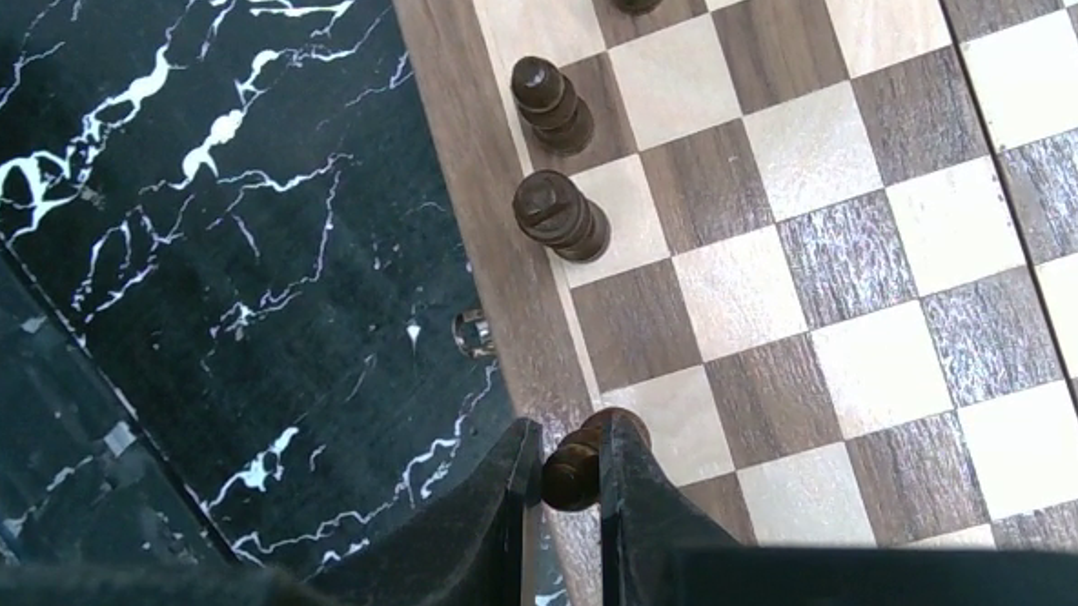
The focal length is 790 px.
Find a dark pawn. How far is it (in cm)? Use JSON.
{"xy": [559, 217], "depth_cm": 17.4}
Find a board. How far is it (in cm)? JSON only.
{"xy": [918, 326], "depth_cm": 20.7}
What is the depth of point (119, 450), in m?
0.27
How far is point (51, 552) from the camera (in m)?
0.28
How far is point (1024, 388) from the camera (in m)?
0.20
